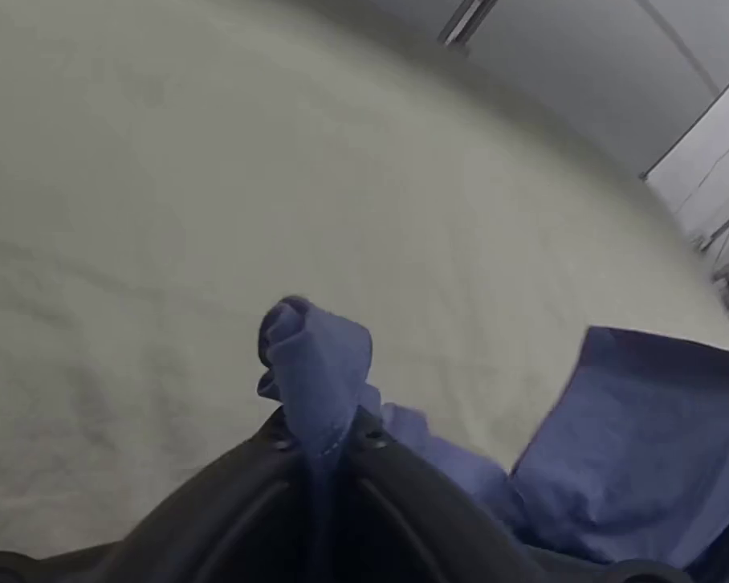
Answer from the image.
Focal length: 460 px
1. What is the Euclidean distance between the surface at 397,329 and the surface at 115,264? Roughly is fine.
Looks like 20 cm.
2. What depth does the camera see the surface at 596,52 at? Roughly is fine.
About 131 cm.
3. what depth is the surface at 209,73 at
Roughly is fine.
38 cm.
4. How far into the scene is the surface at 115,264, counting from the camera? Roughly is fine.
I'd say 24 cm.
5. What's the front-to-back distance from the surface at 418,253 to the surface at 677,73, relative to the camera? Roughly is fine.
The surface at 677,73 is 98 cm farther back.
